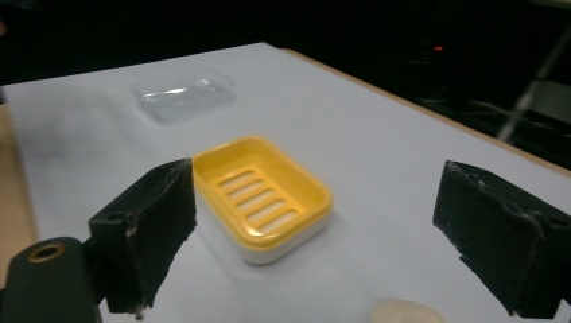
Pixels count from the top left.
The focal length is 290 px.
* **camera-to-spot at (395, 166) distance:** 0.36 m.
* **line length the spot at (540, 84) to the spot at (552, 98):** 0.09 m.
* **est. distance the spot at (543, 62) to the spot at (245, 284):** 1.64 m.
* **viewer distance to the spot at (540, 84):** 1.31 m.
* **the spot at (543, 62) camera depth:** 1.27 m.
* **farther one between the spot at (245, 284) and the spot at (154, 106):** The spot at (154, 106).
